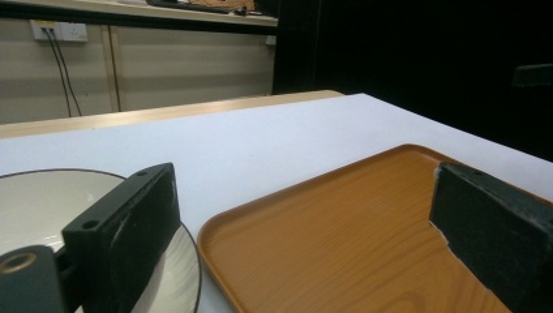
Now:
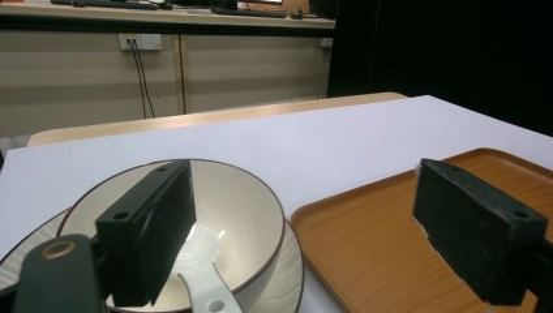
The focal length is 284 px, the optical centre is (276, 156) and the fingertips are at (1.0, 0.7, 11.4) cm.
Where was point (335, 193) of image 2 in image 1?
[259, 197]
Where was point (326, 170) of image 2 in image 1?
[252, 172]
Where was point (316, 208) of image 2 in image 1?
[234, 215]
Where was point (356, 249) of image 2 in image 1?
[273, 259]
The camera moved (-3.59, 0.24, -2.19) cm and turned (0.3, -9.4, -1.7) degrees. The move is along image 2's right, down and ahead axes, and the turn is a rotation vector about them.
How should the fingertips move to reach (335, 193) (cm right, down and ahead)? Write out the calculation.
Same point in image 1: (259, 197)
Lens distortion: small
With the camera's turn undone = (259, 197) rotated by (-0.3, 9.4, 1.7) degrees = (304, 199)
Shift in x = 304 − 335 = -31 px
Pixels from centre = 304 − 276 = 28 px
Depth = (focal length × move right − pixels from centre × move ahead) ÷ shift = (284 × (-3.59) − 28 × (-2.19)) ÷ (-31) = (-1019.56 − (-61.32)) ÷ (-31) = -958.24 ÷ (-31) = 30.9 cm
Right of the camera = (x − centre x) × depth ÷ focal length = (335 − 276) × 30.9 ÷ 284 = 6.4 cm
Down from the camera = (y − centre y) × depth ÷ focal length = (193 − 156) × 30.9 ÷ 284 = 4.0 cm
From the fingertips = (right, down, depth) − fingertips = (6.4, 4.0, 30.9) − (1.0, 0.7, 11.4) = (5.4, 3.3, 19.5) cm
Would the fingertips close on that exact spot? no
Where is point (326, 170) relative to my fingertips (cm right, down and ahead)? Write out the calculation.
Same point in image 1: (252, 172)
Lens distortion: small
With the camera's turn undone = (252, 172) rotated by (-0.3, 9.4, 1.7) degrees = (298, 173)
Shift in x = 298 − 326 = -28 px
Pixels from centre = 298 − 276 = 22 px
Depth = (focal length × move right − pixels from centre × move ahead) ÷ shift = (284 × (-3.59) − 22 × (-2.19)) ÷ (-28) = (-1019.56 − (-48.18)) ÷ (-28) = -971.38 ÷ (-28) = 34.7 cm
Right of the camera = (x − centre x) × depth ÷ focal length = (326 − 276) × 34.7 ÷ 284 = 6.1 cm
Down from the camera = (y − centre y) × depth ÷ focal length = (170 − 156) × 34.7 ÷ 284 = 1.7 cm
From the fingertips = (right, down, depth) − fingertips = (6.1, 1.7, 34.7) − (1.0, 0.7, 11.4) = (5.1, 1.0, 23.3) cm
Would the fingertips close on that exact spot? no
